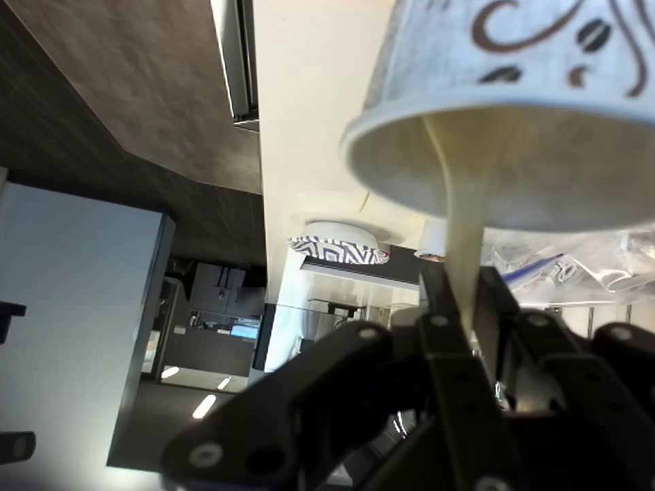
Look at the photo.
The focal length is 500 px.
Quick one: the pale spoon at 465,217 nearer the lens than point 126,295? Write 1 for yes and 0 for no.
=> 1
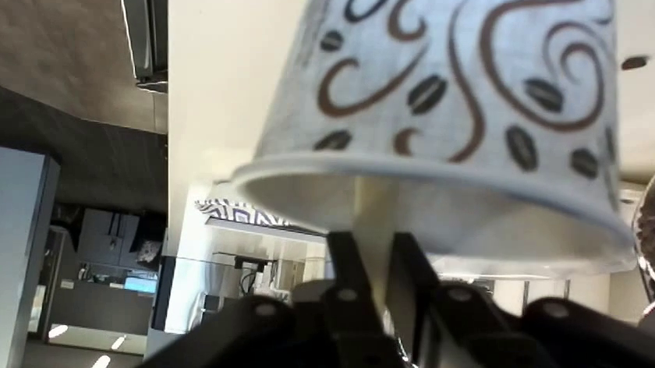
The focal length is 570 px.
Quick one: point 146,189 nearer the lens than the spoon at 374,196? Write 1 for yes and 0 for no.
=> 0
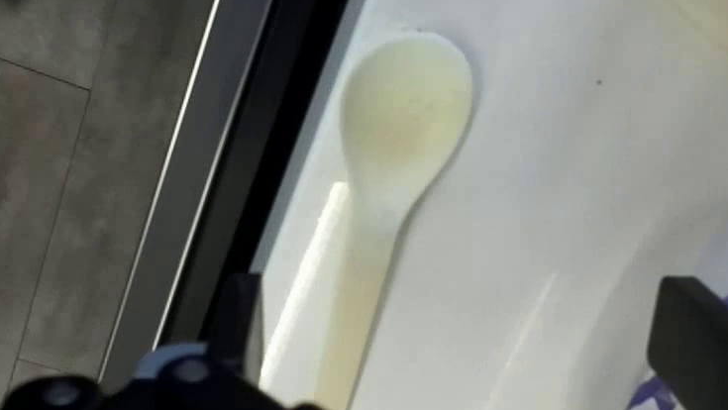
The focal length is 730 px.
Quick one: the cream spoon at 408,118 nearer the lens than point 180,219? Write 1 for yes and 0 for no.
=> 1
